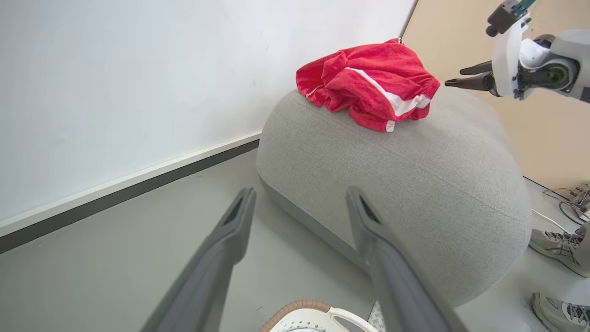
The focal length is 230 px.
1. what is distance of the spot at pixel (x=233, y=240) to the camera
I'd say 82 millimetres.
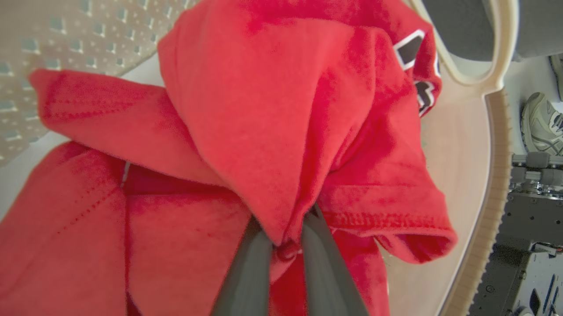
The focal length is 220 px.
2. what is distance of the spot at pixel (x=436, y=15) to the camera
I'd say 235 millimetres.
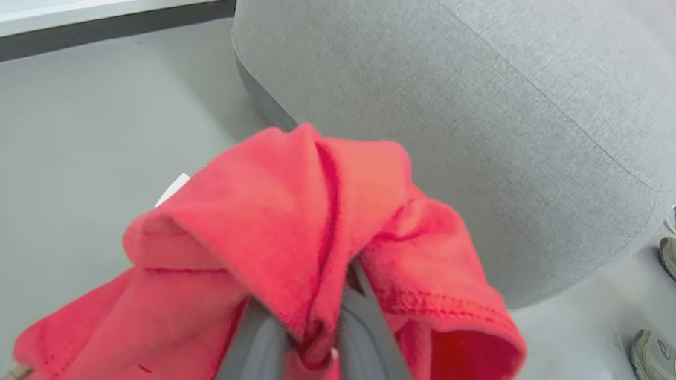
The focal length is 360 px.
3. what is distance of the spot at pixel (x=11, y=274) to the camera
I'd say 341 millimetres.
